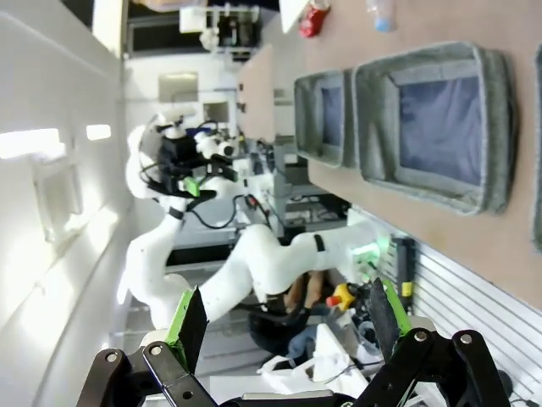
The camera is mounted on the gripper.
(1) Say which is nearer to the lens: the point at [130, 30] or the point at [456, 93].
Options: the point at [130, 30] | the point at [456, 93]
Solution: the point at [456, 93]
(2) Roughly how far is the point at [119, 320] from the point at [80, 34] in the actual scene?
Options: 1.97 m | 3.73 m | 13.38 m | 7.07 m
Solution: 3.73 m
(3) Which one is deeper in the image, the point at [80, 34] or the point at [43, 54]?
Options: the point at [43, 54] | the point at [80, 34]
Solution: the point at [80, 34]
(4) What distance is the point at [116, 131] from the camera at?
Options: 1.22 m | 2.41 m | 4.77 m
Solution: 4.77 m
(5) Tell me the distance from the viewpoint to the point at [275, 134].
Options: 1.85 m | 3.50 m
Solution: 1.85 m
(6) What is the distance between the camera and the point at [119, 320]?
Options: 24.30 m | 6.63 m | 12.69 m | 3.47 m
Solution: 3.47 m
(7) Let me check the distance from the point at [130, 30] to the point at [456, 93].
Options: 3.99 m | 11.39 m | 6.74 m | 2.36 m
Solution: 6.74 m
